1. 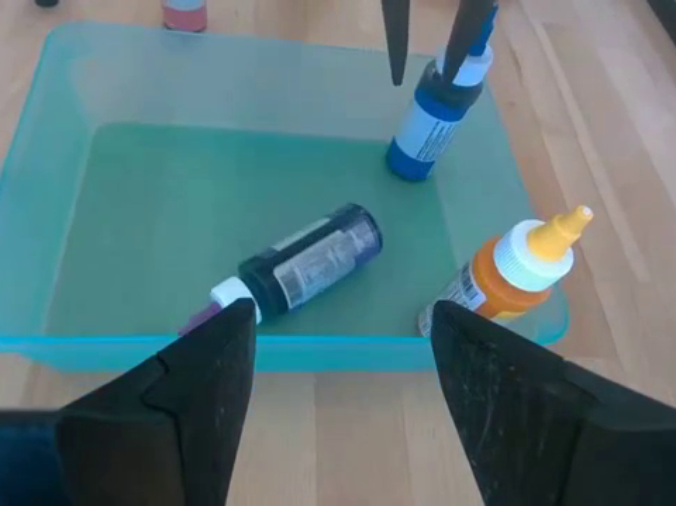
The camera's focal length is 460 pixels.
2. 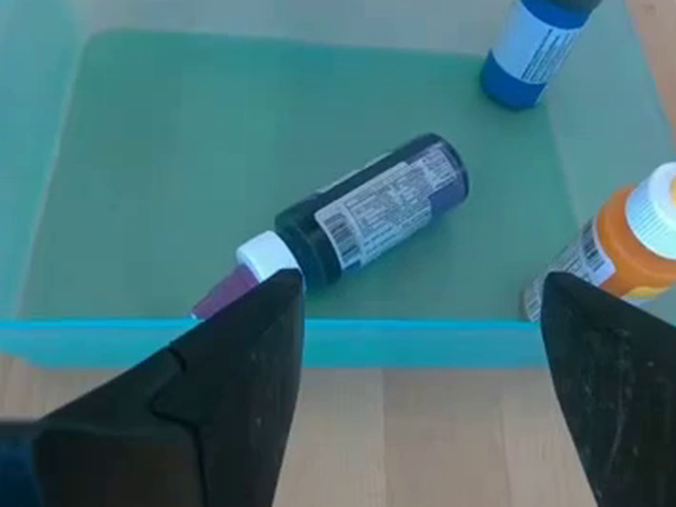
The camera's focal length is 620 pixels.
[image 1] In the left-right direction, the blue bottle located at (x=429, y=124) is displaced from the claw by 6.7 centimetres right.
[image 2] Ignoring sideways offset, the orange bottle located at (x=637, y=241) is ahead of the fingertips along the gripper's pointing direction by 8.6 centimetres.
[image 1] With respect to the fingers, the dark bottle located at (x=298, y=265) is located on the left.
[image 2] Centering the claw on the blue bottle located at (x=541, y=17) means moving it 6.7 centimetres right and 3.8 centimetres up.
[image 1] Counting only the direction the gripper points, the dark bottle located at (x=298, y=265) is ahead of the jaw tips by 12.9 centimetres.
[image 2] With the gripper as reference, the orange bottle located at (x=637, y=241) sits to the right.
